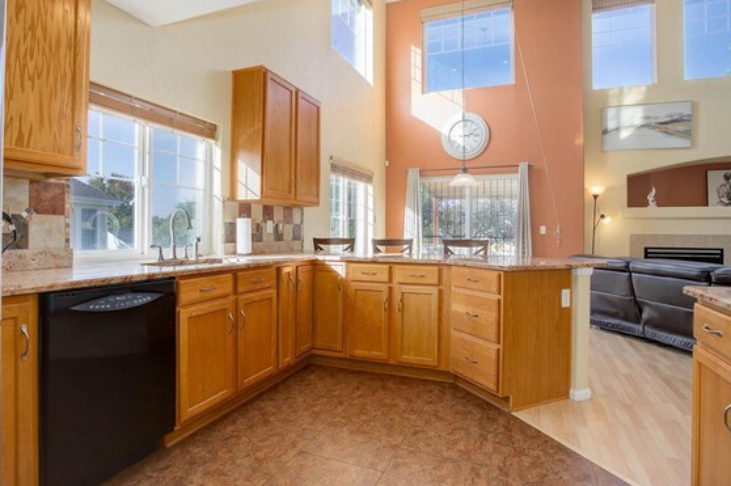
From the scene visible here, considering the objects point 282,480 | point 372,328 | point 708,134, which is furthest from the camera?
point 708,134

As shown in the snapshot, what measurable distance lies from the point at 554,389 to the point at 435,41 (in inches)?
241

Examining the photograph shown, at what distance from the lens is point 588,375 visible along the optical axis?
290 cm

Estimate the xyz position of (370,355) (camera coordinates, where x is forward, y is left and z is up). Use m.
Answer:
(3.08, -0.04, -0.87)

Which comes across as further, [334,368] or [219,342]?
[334,368]

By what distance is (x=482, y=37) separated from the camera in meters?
6.54

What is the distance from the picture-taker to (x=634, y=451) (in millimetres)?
2030

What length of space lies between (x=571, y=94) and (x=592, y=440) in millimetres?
5509

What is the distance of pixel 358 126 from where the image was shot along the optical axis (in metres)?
5.75

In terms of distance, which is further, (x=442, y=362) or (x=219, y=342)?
(x=442, y=362)

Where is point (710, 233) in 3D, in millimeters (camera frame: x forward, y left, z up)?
(6201, -5524, 152)

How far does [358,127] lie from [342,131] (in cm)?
62

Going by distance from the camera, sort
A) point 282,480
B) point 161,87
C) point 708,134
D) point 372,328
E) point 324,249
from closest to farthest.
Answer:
point 282,480 < point 161,87 < point 372,328 < point 324,249 < point 708,134

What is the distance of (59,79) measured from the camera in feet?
5.76

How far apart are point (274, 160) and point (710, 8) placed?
747 centimetres

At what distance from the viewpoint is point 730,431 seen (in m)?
1.29

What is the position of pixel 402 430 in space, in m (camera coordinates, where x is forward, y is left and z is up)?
(2.23, -0.21, -1.05)

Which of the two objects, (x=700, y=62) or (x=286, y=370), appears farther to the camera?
(x=700, y=62)

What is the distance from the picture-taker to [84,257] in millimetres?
2261

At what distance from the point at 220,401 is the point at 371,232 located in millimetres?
4318

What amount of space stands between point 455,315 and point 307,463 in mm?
1393

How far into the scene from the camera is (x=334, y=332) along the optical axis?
3.18 m

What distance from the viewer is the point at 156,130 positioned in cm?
267
